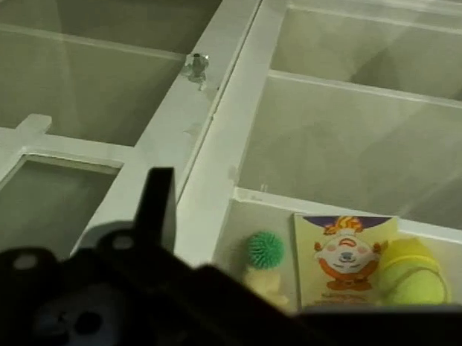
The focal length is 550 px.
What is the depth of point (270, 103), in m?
0.82
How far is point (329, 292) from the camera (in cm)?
60.3
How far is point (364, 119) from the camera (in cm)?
80.7
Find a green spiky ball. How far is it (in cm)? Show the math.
Position in the image: (266, 245)
Edge pixels: (266, 231), (266, 268)
Apparent size = 268 - 231 = 37 px
Actual size ≈ 3.8 cm
Distance = focal length × actual size / apparent size = 550 × 3.8 / 37 = 56.5 cm
